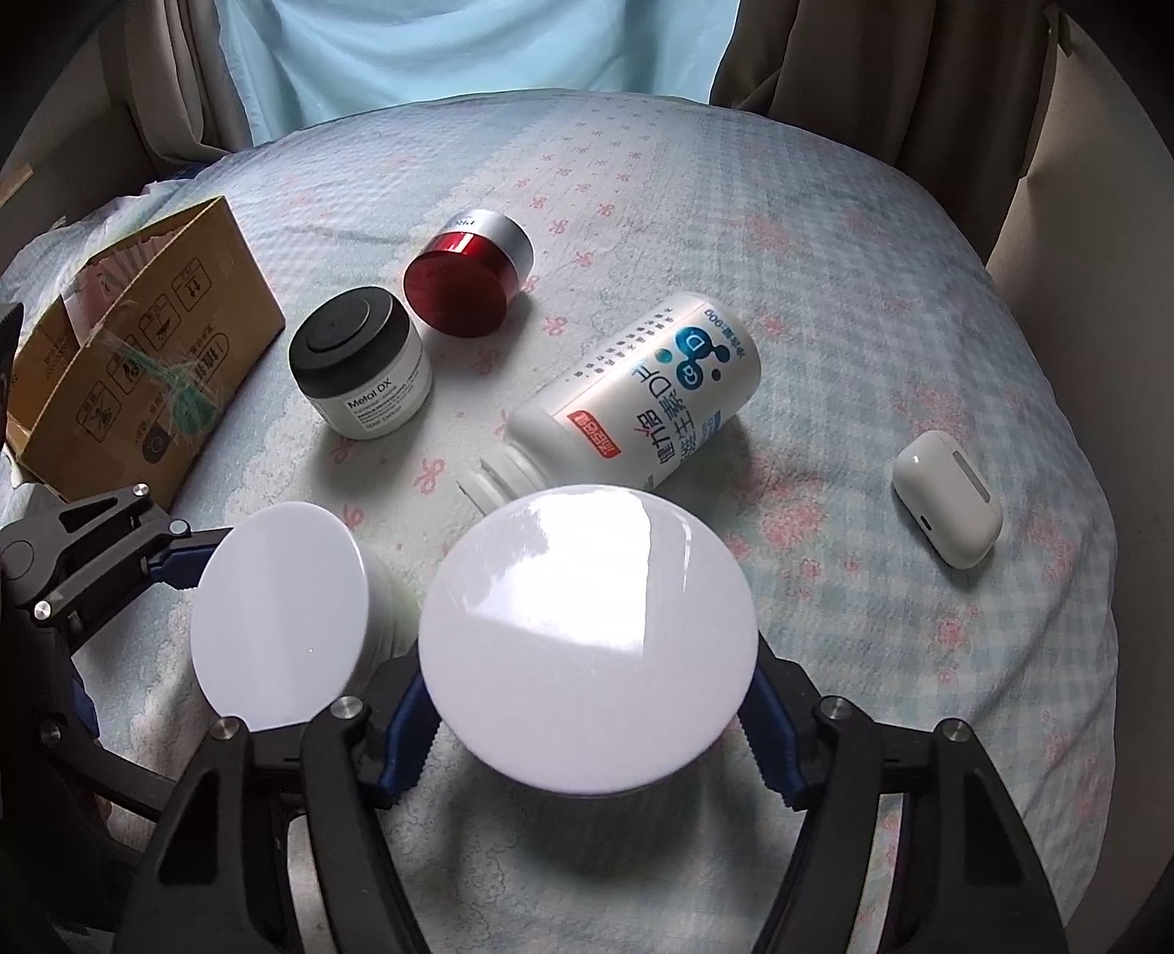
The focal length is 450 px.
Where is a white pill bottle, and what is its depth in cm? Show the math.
Pixel: (639, 401)
Opposite edges: (573, 368), (660, 484)
Apparent span = sqrt((660 - 573)^2 + (484 - 368)^2) = 145 px
Physical span ≈ 4.4 cm
Depth = focal length * physical span / apparent span = 450 * 4.4 / 145 = 13.7 cm
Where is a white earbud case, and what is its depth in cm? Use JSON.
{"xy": [947, 500], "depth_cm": 13.6}
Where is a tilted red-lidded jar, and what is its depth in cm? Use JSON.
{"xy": [470, 276], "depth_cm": 17.4}
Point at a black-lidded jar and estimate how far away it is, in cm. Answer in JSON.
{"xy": [360, 364], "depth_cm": 14.3}
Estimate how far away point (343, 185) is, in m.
0.308
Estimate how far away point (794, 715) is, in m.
0.071
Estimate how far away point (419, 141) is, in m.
0.352
